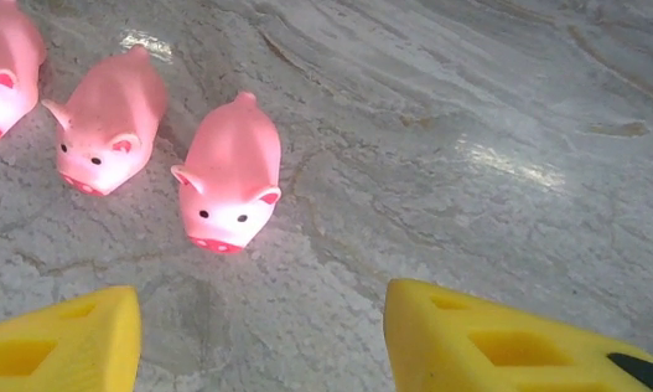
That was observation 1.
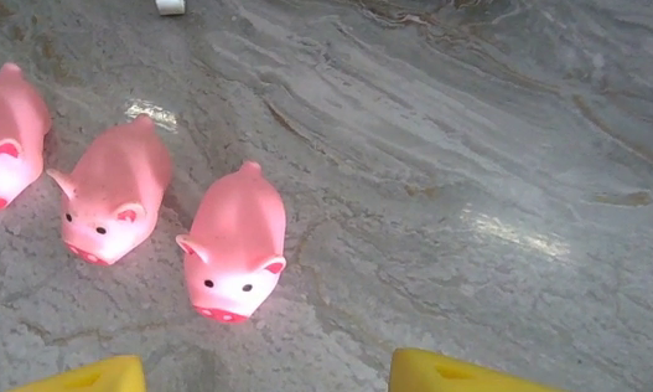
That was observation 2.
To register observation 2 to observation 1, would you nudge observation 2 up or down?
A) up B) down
A) up

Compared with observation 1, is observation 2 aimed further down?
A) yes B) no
B) no

